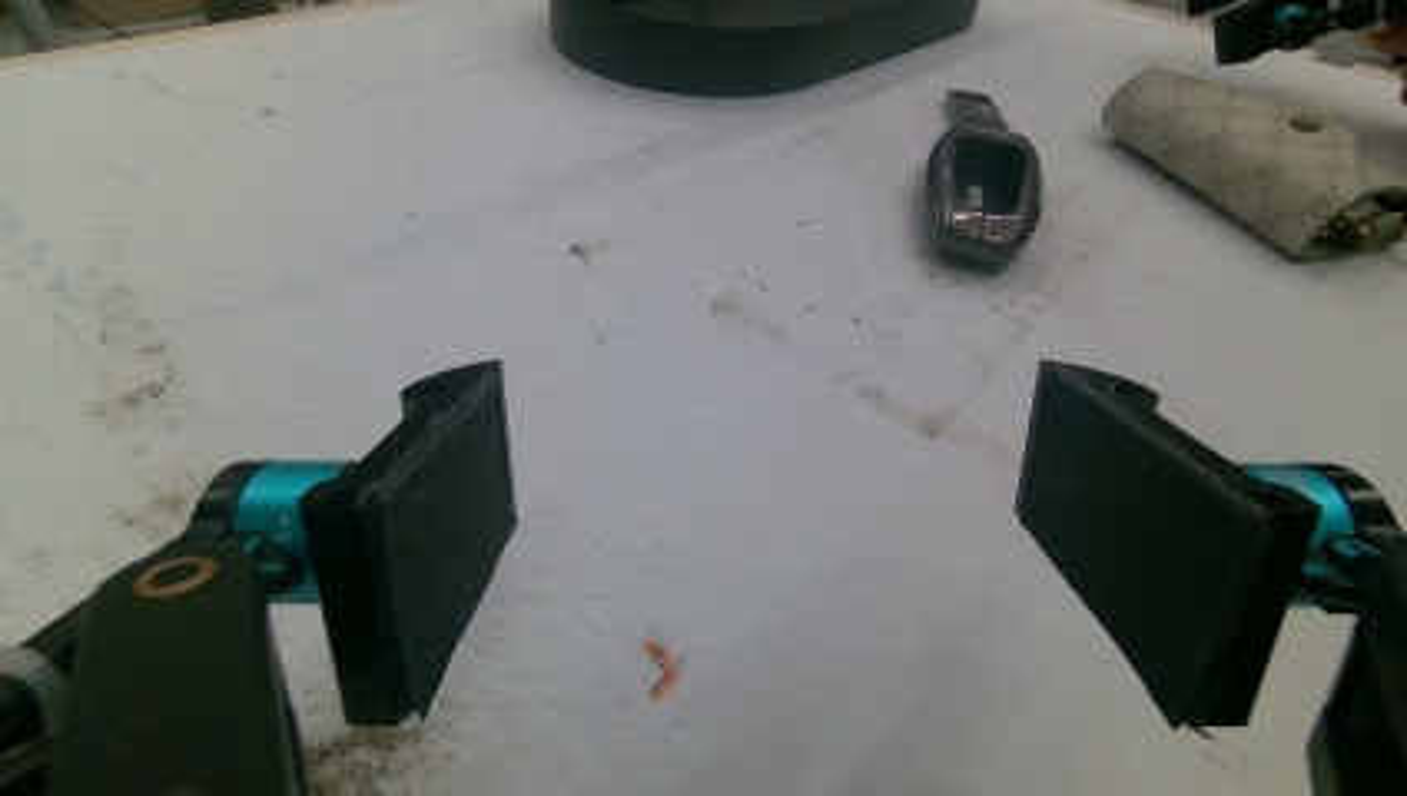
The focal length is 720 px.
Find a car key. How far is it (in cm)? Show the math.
Position in the image: (983, 164)
Edge pixels: (927, 177), (1040, 177)
Size in pixels = 1040 − 927 = 113 px
Physical size ≈ 3.8 cm
Depth = focal length × physical size ÷ size in pixels = 720 × 3.8 ÷ 113 = 24.2 cm
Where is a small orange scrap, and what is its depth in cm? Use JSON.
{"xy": [658, 651], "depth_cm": 13.5}
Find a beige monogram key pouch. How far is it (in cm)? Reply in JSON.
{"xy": [1262, 154], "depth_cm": 26.7}
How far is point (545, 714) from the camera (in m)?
0.125
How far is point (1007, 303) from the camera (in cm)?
22.7
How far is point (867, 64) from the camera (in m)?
0.369
